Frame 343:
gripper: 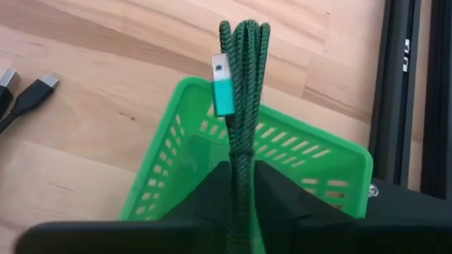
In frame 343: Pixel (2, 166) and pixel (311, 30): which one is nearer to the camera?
pixel (2, 166)
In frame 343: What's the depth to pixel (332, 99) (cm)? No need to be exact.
21
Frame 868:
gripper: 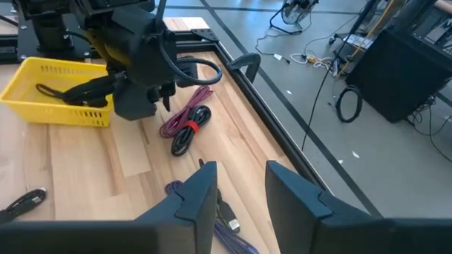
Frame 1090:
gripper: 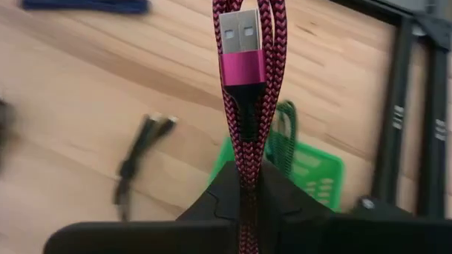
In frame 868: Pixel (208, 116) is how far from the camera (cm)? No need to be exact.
48
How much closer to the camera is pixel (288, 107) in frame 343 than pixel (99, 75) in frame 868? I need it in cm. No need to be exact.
24
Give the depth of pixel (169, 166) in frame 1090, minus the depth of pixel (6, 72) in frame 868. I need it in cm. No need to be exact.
-18
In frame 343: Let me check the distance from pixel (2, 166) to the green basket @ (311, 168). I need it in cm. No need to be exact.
19
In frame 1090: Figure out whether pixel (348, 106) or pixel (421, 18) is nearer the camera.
pixel (348, 106)
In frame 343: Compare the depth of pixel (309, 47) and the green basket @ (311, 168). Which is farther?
pixel (309, 47)
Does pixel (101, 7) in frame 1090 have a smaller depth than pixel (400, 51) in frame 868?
Yes
